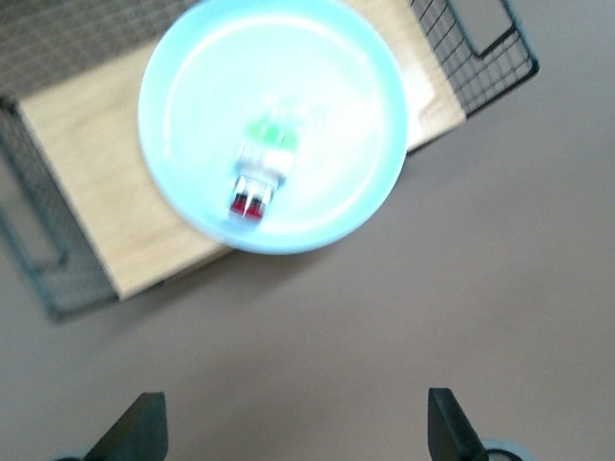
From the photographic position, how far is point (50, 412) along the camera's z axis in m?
0.452

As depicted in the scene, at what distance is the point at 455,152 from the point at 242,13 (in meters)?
0.303

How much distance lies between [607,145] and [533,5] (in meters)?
0.200

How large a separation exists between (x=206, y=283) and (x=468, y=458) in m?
0.395

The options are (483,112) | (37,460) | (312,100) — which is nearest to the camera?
(312,100)

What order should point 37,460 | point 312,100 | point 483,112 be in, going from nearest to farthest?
point 312,100, point 37,460, point 483,112

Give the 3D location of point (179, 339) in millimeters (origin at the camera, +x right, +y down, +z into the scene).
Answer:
(-134, 114, 470)

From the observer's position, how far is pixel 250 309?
1.576 ft

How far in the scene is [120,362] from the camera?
1.517 ft

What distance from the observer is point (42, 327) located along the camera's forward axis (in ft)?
1.491

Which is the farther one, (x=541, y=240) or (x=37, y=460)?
(x=541, y=240)

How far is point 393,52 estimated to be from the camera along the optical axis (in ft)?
1.120

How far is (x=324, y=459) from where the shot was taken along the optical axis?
0.483m

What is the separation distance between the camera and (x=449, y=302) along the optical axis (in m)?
0.507

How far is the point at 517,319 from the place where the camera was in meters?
0.516

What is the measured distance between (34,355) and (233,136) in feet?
1.049

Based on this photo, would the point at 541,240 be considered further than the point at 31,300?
Yes

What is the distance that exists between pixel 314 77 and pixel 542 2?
1.293 ft

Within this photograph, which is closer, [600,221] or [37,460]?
[37,460]

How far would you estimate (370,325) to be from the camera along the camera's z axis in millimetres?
495

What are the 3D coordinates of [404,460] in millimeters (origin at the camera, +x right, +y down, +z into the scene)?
(110, 261, 494)

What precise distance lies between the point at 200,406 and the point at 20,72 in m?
0.392

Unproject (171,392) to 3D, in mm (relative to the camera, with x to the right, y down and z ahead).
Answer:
(-142, 170, 467)
